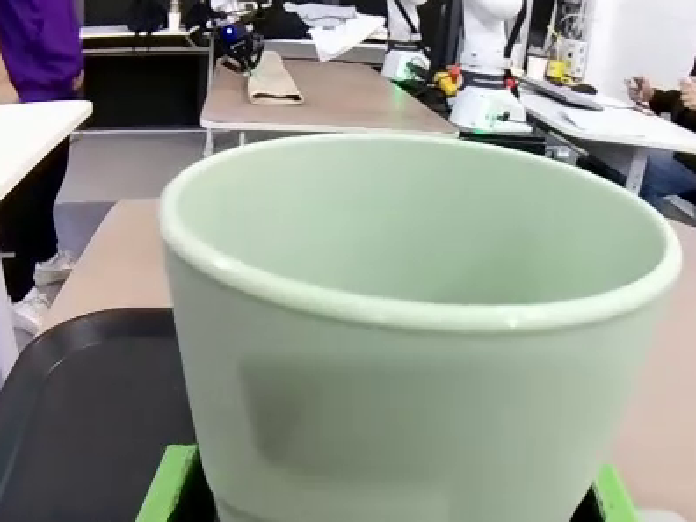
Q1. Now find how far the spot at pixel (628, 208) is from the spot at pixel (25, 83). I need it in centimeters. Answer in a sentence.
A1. Measured point to point, the spot at pixel (25, 83) and the spot at pixel (628, 208) are 180.0 cm apart.

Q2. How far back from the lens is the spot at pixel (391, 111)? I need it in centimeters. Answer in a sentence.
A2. Measured from the camera, the spot at pixel (391, 111) is 166.1 cm away.

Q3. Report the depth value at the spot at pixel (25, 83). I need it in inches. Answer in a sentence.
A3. From the viewpoint of this photo, the spot at pixel (25, 83) is 61.4 in away.

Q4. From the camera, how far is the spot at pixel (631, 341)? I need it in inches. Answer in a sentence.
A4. The distance between the lens and the spot at pixel (631, 341) is 2.9 in.

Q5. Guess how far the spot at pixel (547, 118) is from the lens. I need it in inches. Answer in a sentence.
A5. The spot at pixel (547, 118) has a depth from the camera of 65.7 in.

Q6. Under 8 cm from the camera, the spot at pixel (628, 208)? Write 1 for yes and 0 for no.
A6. 0

